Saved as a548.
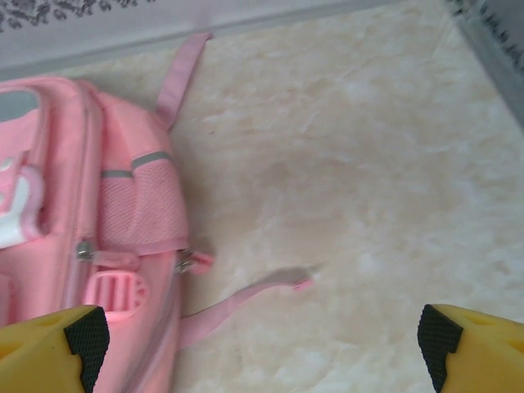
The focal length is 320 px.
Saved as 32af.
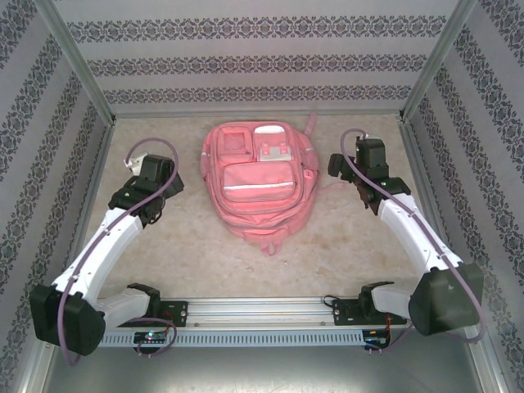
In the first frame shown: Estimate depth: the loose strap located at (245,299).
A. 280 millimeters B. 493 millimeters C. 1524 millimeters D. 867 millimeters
A
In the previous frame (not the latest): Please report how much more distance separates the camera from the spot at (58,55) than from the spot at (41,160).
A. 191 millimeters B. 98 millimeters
A
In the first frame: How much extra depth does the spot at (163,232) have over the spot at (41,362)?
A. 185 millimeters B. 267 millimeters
A
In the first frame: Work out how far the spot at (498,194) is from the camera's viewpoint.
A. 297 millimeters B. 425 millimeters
A
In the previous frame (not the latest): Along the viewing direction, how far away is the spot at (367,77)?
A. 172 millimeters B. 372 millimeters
B
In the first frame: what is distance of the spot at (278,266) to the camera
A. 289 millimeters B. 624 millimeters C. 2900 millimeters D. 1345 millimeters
A
